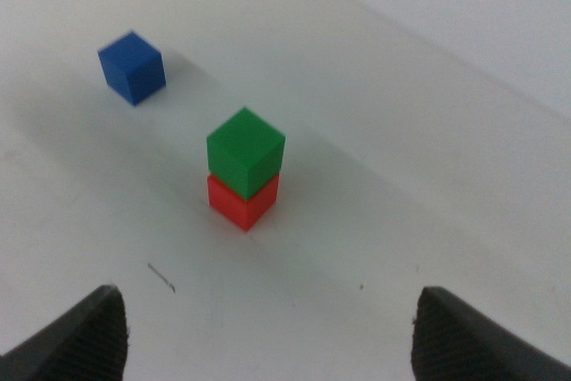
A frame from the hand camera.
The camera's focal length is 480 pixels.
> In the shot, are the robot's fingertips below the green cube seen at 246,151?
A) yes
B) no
A) yes
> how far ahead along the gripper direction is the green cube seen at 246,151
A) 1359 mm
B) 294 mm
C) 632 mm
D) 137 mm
B) 294 mm
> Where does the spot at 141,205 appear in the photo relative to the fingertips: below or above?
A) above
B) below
A) above
